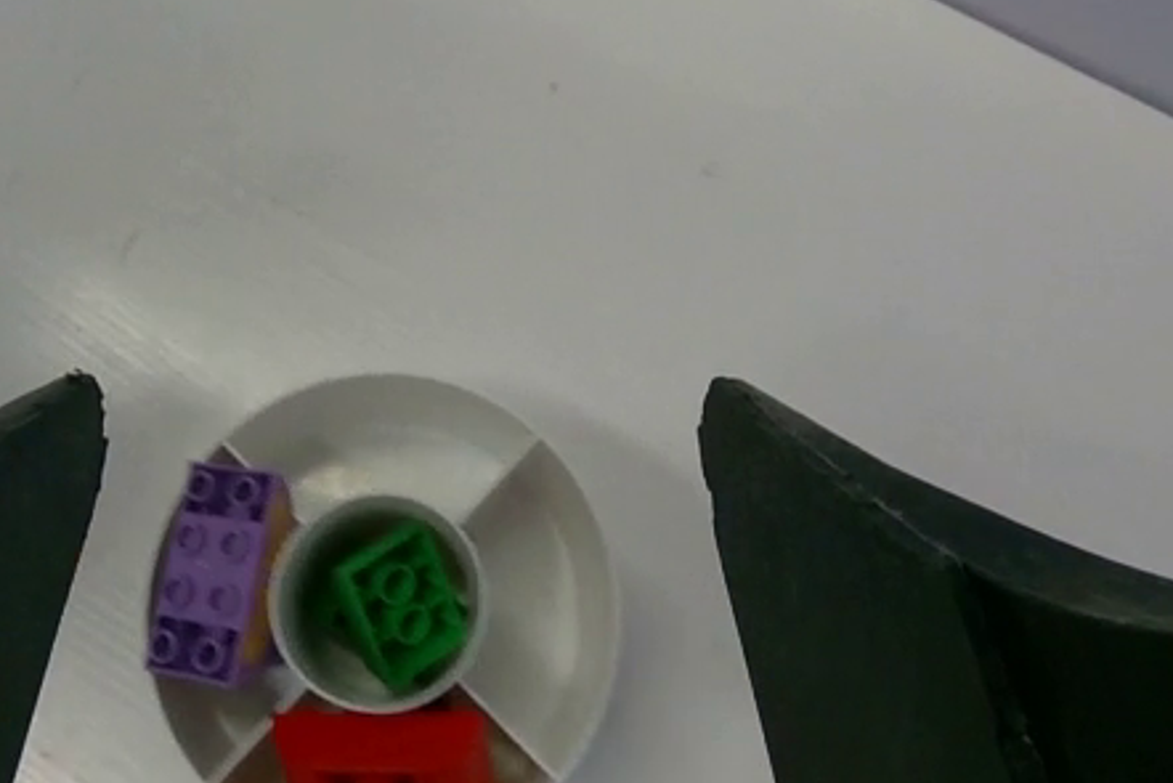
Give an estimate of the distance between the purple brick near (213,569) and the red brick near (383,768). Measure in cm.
7.6 centimeters
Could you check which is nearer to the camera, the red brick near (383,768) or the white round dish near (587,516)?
the red brick
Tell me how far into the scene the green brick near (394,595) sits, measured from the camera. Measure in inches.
13.4 inches
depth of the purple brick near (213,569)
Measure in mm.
315 millimeters
